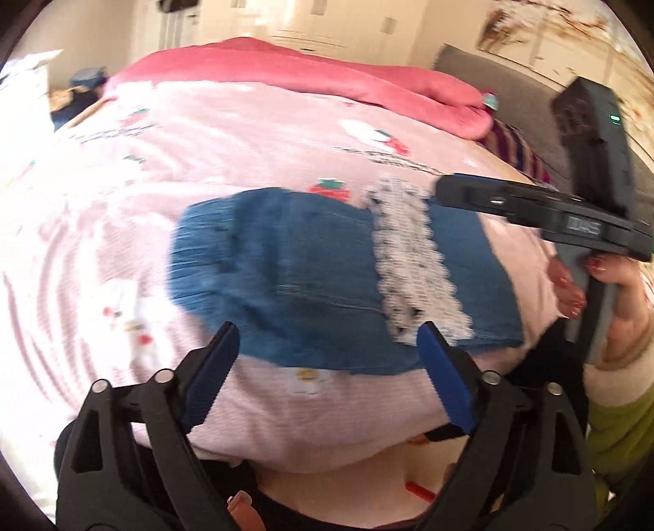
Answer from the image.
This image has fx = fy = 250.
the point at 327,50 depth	77.5 in
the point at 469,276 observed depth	9.7 in
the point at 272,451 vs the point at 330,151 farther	the point at 330,151
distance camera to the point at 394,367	6.5 in
